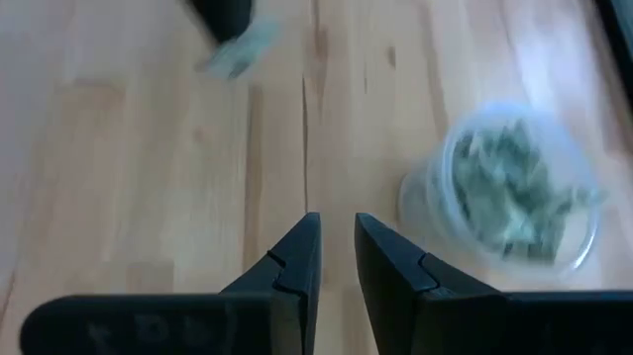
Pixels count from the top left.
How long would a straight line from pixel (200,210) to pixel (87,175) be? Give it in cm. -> ~7.6 centimeters
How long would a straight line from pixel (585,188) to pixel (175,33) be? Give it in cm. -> ~30.5 centimeters
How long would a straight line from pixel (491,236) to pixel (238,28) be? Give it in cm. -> ~16.9 centimeters
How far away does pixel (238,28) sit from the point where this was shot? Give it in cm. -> Estimated at 16.2 centimeters.
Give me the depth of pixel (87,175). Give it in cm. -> The camera is 21.0 centimeters from pixel (87,175).
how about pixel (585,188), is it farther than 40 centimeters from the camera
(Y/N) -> N
